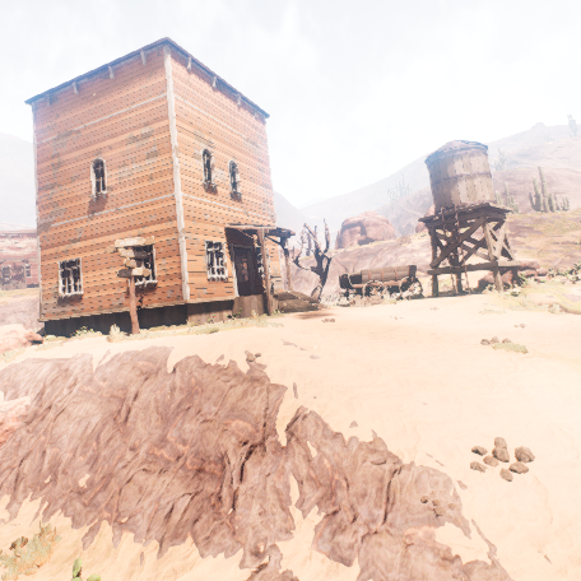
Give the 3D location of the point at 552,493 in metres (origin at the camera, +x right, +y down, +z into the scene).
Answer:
(2.72, 2.08, 4.46)

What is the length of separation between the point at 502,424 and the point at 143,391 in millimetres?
6080

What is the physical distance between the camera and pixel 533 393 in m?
6.97

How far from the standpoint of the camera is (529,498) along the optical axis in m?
4.42

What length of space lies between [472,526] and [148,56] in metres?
17.9

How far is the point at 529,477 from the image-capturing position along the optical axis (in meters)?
4.77

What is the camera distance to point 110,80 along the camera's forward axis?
16406mm

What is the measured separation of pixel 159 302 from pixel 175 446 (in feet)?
31.5

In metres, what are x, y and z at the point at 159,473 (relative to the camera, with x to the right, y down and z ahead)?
(-1.94, 2.67, 6.43)

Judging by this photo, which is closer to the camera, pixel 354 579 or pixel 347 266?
pixel 354 579

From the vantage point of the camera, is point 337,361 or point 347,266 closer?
point 337,361

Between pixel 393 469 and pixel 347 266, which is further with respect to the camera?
pixel 347 266

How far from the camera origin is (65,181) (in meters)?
17.6

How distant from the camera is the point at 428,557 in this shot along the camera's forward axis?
4.21 meters

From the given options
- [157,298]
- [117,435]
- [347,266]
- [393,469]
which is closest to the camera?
[393,469]

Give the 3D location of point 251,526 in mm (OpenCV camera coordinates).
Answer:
(-459, 2767, 5204)

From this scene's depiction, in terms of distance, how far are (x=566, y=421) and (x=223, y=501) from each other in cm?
484

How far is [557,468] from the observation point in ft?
16.1

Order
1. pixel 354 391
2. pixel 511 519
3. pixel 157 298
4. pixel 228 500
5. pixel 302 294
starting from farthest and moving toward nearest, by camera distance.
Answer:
pixel 302 294 > pixel 157 298 > pixel 354 391 > pixel 228 500 > pixel 511 519

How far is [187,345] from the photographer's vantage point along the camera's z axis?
8.84 meters

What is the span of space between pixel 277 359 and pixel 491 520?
4247 millimetres

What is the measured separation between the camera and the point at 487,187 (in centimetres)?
1652

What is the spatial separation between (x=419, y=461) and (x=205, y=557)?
2.71m
